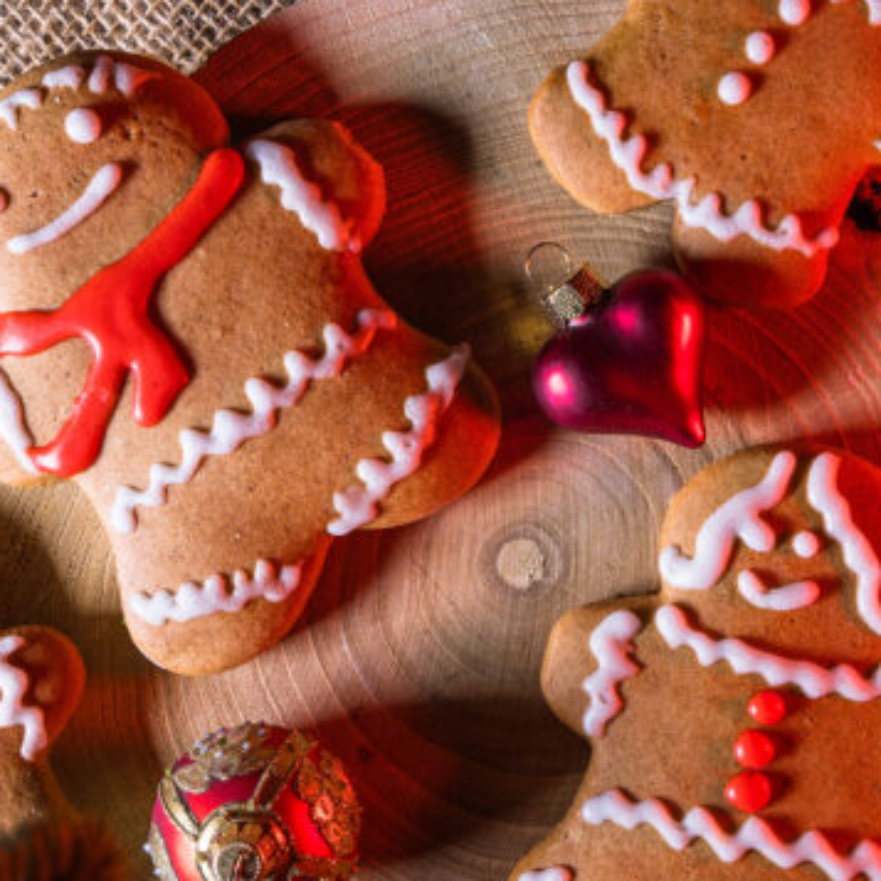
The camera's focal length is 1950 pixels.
**Camera distance of the wood slice platter in inches? Round it.**
approximately 16 inches

